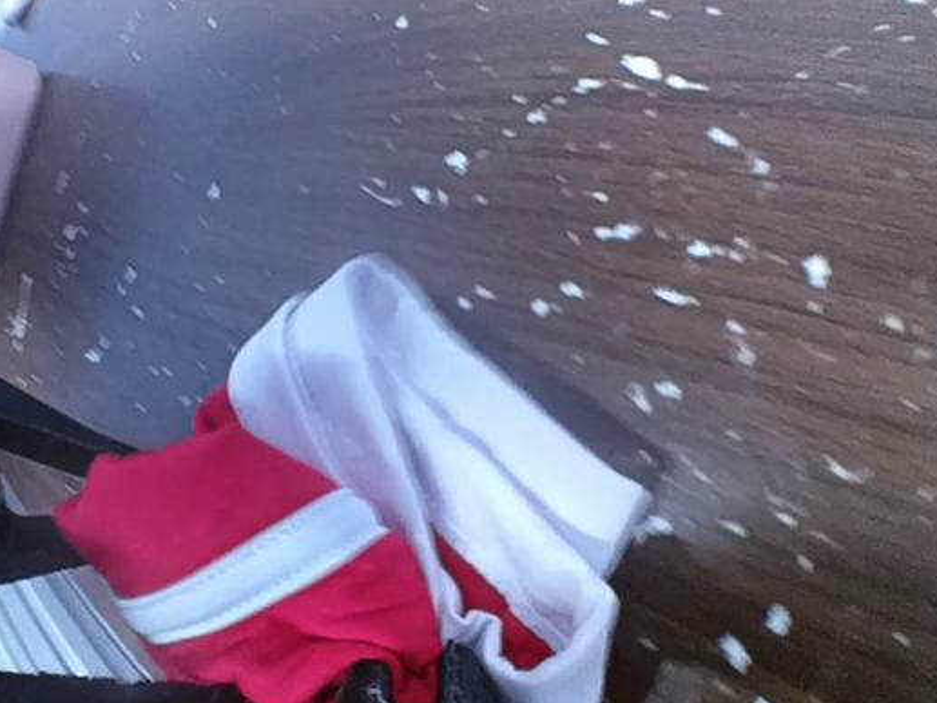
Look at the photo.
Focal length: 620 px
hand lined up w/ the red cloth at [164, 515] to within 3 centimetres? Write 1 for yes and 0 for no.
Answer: 0
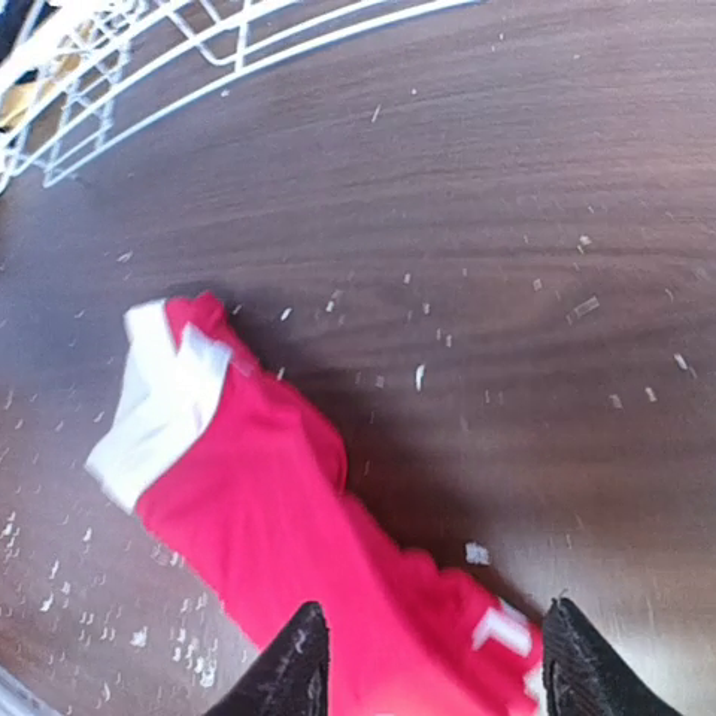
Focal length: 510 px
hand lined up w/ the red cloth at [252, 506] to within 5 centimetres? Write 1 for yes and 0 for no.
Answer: 0
